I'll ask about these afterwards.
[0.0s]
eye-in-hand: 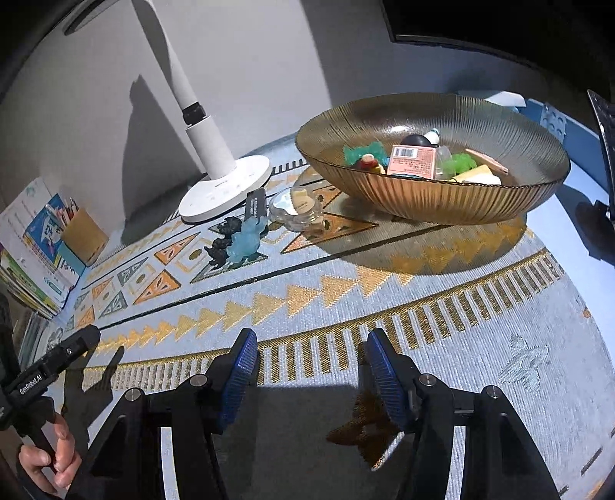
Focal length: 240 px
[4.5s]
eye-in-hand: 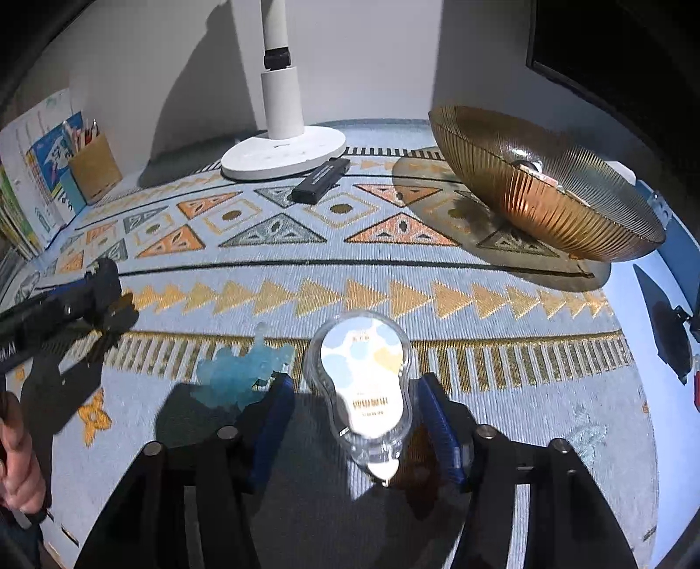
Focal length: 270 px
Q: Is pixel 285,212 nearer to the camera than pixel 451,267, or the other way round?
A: It looks like pixel 451,267 is nearer.
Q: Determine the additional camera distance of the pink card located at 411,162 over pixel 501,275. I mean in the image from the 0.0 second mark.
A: The pink card located at 411,162 is 3.8 centimetres farther back.
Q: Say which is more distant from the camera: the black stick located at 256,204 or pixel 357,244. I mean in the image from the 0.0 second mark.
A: The more distant is the black stick located at 256,204.
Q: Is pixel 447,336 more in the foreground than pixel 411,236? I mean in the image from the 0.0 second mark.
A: Yes.
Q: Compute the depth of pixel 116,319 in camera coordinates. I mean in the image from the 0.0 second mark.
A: Approximately 21.8 centimetres.
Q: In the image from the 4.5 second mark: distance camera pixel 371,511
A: Pixel 371,511 sits about 8.9 centimetres away.
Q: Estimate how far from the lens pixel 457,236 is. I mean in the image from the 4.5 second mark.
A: It's about 19.0 centimetres away.
